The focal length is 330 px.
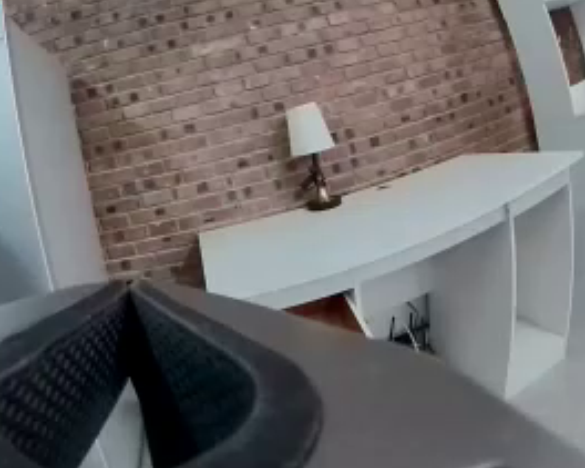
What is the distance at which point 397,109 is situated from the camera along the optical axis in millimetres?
1532

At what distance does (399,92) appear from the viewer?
1522mm

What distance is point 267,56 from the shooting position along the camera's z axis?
1.291 metres

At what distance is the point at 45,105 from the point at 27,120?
178 millimetres

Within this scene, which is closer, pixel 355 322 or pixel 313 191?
pixel 355 322

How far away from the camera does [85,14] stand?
3.261ft

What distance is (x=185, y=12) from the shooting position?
3.731 ft

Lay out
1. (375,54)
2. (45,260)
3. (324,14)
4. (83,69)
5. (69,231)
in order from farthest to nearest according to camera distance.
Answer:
1. (375,54)
2. (324,14)
3. (83,69)
4. (69,231)
5. (45,260)

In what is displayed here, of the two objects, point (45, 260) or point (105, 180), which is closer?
point (45, 260)

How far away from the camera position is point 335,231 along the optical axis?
1112 millimetres

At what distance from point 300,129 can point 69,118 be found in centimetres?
86.9

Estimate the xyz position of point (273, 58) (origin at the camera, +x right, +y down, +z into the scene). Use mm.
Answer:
(-35, -701, 1302)

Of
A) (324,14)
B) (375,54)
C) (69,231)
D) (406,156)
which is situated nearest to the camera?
(69,231)

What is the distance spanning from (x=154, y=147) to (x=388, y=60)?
1.111 metres

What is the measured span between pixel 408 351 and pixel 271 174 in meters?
1.340

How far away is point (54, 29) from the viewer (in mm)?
963

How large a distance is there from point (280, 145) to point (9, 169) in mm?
1033

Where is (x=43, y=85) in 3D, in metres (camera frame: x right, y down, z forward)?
(-0.699, -0.405, 0.718)

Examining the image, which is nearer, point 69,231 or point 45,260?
point 45,260

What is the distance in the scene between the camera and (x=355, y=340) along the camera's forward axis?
0.091 metres

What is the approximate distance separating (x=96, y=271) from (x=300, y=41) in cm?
122.3

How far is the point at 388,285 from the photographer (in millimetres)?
1538

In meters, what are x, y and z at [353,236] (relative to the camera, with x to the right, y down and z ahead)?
(0.169, 0.008, 1.040)
